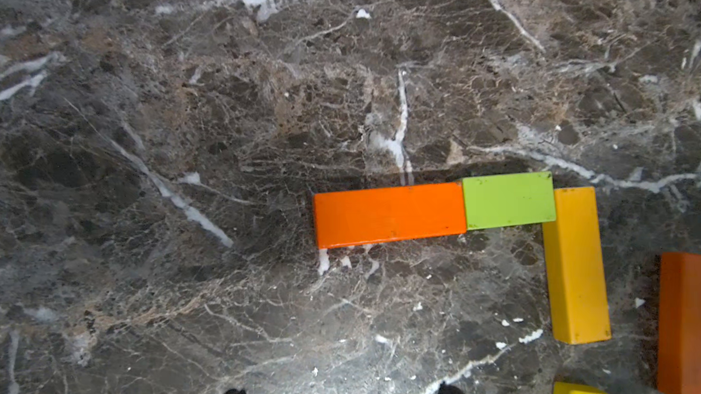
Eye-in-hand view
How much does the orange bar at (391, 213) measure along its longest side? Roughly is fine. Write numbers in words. Nine centimetres
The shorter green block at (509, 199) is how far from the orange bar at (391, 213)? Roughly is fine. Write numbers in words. Eight centimetres
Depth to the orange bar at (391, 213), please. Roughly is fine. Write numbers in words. Eighteen centimetres
